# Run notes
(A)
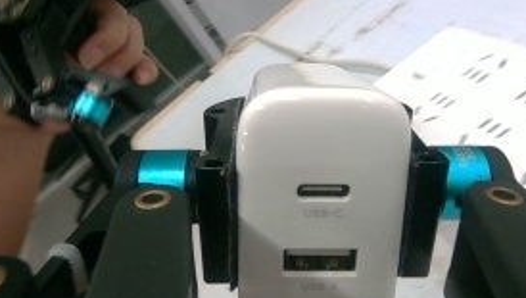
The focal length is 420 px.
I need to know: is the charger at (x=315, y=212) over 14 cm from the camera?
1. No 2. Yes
1.
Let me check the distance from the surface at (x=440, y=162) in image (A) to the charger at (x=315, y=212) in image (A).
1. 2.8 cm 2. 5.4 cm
1.
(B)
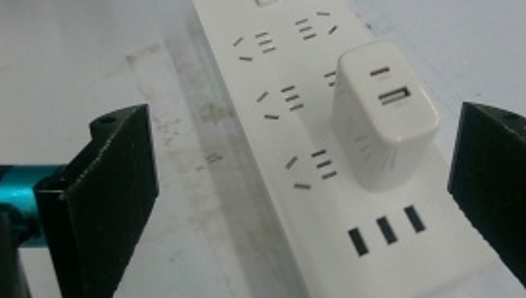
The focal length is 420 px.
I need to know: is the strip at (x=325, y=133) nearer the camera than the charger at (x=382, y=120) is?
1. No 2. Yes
1.
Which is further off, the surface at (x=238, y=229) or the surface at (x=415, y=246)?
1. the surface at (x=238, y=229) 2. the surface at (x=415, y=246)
1.
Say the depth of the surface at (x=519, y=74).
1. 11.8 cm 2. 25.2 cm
2.
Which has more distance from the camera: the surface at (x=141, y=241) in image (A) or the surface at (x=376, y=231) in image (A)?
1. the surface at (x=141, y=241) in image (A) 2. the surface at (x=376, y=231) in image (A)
2.
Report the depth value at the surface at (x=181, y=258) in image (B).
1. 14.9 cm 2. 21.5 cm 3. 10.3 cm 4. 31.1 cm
2.
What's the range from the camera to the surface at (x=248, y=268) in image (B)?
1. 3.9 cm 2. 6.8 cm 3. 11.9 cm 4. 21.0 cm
4.
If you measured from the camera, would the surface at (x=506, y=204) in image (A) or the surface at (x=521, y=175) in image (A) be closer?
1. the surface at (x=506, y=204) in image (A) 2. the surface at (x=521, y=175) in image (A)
1.
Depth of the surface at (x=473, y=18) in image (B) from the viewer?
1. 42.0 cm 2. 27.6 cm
2.
